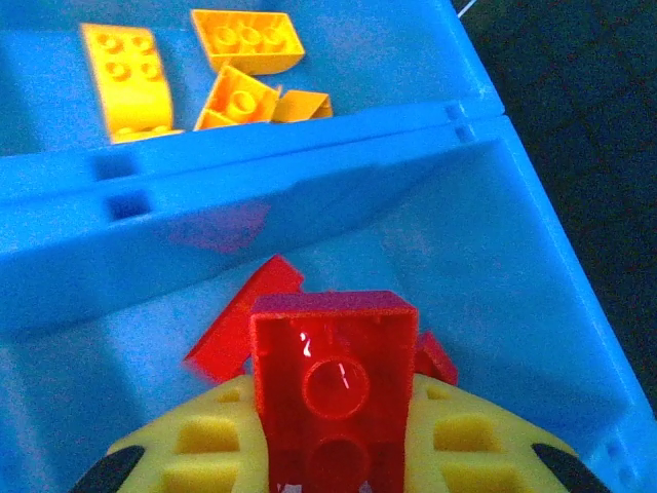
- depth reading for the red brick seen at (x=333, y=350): 2.6 inches
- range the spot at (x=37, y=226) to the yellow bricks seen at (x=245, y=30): 8.0 inches
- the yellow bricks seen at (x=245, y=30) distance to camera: 9.6 inches
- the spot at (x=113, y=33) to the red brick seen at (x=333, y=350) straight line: 8.7 inches
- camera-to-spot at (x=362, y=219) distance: 9.3 inches
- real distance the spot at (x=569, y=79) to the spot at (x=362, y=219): 7.3 inches
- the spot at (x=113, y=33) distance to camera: 8.1 inches
